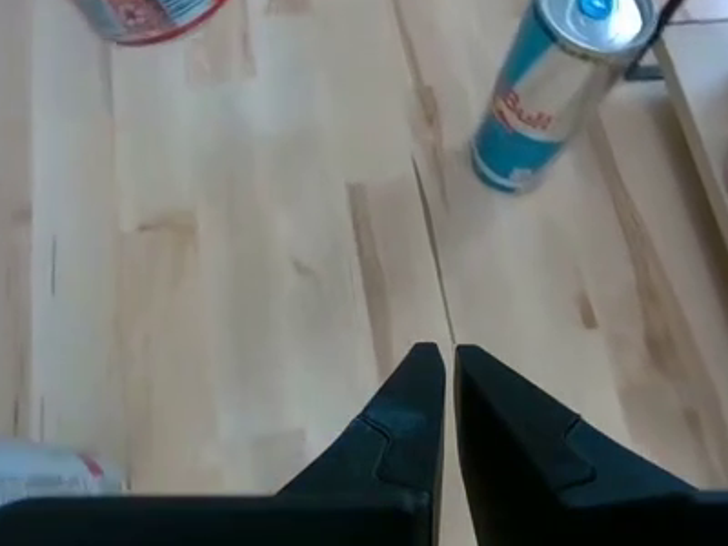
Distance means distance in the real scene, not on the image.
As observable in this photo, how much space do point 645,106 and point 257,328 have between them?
11.51 inches

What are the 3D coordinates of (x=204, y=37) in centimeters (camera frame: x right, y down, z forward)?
(-10.2, -15.1, 38.7)

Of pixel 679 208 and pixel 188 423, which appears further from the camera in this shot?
pixel 679 208

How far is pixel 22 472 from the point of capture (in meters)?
0.20

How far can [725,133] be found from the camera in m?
0.33

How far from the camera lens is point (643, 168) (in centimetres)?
37.2

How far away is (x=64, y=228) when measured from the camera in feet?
1.12

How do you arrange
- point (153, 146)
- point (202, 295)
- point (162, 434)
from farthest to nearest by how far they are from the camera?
point (153, 146), point (202, 295), point (162, 434)

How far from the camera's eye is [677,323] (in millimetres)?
339

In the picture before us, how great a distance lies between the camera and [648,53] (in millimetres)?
398

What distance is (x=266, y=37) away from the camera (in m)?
0.39

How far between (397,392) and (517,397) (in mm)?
17

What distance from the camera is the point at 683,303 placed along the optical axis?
34.3 cm

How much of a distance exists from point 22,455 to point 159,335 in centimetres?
11.6

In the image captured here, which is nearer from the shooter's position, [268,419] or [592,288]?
[268,419]

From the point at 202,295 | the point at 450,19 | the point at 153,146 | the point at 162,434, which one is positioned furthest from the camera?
the point at 450,19

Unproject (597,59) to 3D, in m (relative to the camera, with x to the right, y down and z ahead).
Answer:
(0.098, -0.089, 0.240)

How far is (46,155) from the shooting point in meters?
0.35

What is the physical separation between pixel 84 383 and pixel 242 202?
0.419ft

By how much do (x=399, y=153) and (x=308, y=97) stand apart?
6.8 cm

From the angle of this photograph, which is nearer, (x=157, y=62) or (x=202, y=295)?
(x=202, y=295)

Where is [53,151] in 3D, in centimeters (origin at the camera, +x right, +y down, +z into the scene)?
(-18.0, -7.0, 35.6)

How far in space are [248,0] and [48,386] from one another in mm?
268
